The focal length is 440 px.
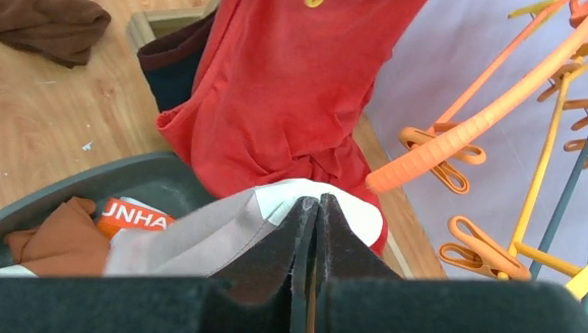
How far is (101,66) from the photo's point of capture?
60.4cm

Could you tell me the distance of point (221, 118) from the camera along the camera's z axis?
518 mm

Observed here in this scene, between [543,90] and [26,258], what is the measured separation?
0.654 metres

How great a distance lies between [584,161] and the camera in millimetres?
374

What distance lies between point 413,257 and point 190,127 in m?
0.487

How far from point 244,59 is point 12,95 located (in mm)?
293

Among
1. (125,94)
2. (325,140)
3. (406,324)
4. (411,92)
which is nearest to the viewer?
(406,324)

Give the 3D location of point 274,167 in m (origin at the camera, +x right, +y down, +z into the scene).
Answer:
(-0.025, 0.000, 0.618)

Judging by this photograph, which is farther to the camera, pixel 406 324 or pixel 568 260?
pixel 568 260

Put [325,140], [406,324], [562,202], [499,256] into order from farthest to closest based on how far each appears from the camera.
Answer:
[325,140], [562,202], [499,256], [406,324]

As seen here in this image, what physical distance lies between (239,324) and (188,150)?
0.469 meters

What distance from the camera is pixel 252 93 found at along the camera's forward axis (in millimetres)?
565

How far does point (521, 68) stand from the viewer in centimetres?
58.7

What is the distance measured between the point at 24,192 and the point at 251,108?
0.271 meters

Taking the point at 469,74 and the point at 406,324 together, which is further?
the point at 469,74

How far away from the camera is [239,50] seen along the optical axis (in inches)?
15.93

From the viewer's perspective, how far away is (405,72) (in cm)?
74.2

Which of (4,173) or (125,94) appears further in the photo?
(125,94)

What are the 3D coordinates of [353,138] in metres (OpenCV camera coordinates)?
(0.111, -0.052, 0.798)

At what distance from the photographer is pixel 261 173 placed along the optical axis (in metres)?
0.602

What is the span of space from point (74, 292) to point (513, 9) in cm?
66.6

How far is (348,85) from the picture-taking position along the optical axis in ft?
2.170

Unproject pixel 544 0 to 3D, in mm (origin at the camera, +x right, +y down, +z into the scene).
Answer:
(331, -219, 535)
